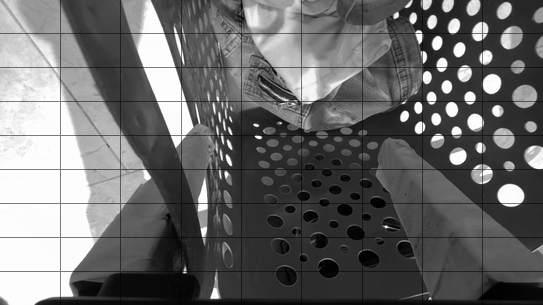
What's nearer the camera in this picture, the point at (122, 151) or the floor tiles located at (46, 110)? the floor tiles located at (46, 110)
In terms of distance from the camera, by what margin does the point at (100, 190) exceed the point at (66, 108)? 94 millimeters
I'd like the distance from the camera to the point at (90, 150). 452 millimeters
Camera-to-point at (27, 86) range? 374 millimeters
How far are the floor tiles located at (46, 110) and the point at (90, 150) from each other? 84 millimeters
